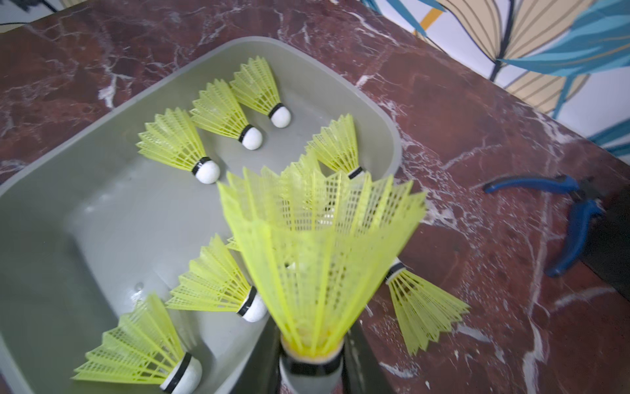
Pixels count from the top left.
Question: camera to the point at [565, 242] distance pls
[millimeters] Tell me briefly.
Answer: Around 262 millimetres.

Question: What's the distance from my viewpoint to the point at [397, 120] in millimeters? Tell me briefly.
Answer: Maybe 327 millimetres.

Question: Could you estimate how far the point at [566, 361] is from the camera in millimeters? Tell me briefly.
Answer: Its depth is about 217 millimetres.

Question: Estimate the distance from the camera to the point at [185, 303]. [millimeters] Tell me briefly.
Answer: The depth is 179 millimetres.

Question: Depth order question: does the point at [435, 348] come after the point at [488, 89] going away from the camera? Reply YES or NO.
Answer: NO

